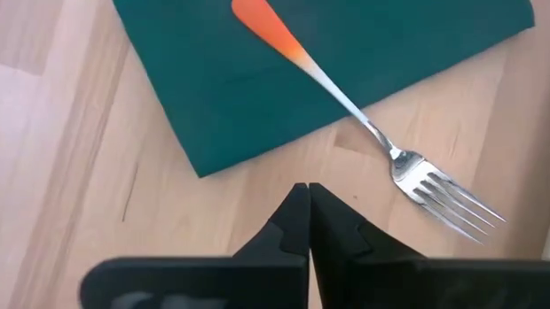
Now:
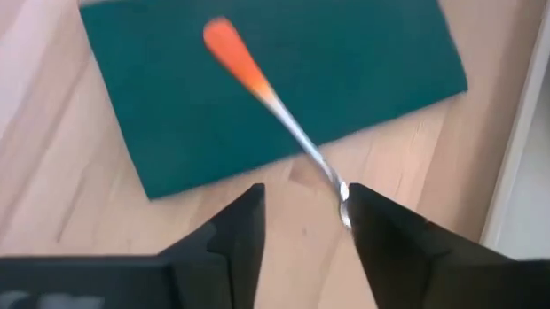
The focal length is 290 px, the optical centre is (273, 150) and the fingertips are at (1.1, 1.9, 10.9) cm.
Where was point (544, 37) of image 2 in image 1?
out of view
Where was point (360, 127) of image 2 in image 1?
[408, 84]
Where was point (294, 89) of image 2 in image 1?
[332, 52]
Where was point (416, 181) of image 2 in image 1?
[475, 136]
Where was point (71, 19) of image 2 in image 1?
[106, 8]
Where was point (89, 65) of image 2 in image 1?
[128, 50]
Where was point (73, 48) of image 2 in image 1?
[111, 37]
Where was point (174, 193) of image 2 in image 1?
[222, 169]
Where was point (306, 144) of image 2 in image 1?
[350, 108]
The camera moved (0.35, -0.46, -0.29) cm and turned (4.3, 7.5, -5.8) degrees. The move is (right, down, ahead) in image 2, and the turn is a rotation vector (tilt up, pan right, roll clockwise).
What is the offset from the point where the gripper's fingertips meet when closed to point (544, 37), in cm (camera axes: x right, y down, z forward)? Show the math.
Same point in image 1: out of view, so can't triangulate
Depth by eye ≈ 20.0 cm
Right of the camera = (x − centre x) × depth / focal length = (544 − 273) × 20.0 / 290 = 18.7 cm
Down from the camera = (y − centre y) × depth / focal length = (37 − 150) × 20.0 / 290 = -7.8 cm
Offset = (right, down, depth) − fingertips = (18.7, -7.8, 20.0) − (1.1, 1.9, 10.9) = (17.6, -9.7, 9.1) cm
Would closing now pinch that exact spot? no
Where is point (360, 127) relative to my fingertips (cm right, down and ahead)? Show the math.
Same point in image 1: (408, 84)
Lens distortion: small
Corrected for the turn = (408, 84) rotated by (-4.3, -7.5, 5.8) degrees = (367, 120)
Shift in x = 367 − 360 = 7 px, too small to triangulate
Depth by eye ≈ 18.4 cm
Right of the camera = (x − centre x) × depth / focal length = (360 − 273) × 18.4 / 290 = 5.5 cm
Down from the camera = (y − centre y) × depth / focal length = (127 − 150) × 18.4 / 290 = -1.5 cm
Offset = (right, down, depth) − fingertips = (5.5, -1.5, 18.4) − (1.1, 1.9, 10.9) = (4.4, -3.4, 7.5) cm
Would closing now pinch that exact spot? no
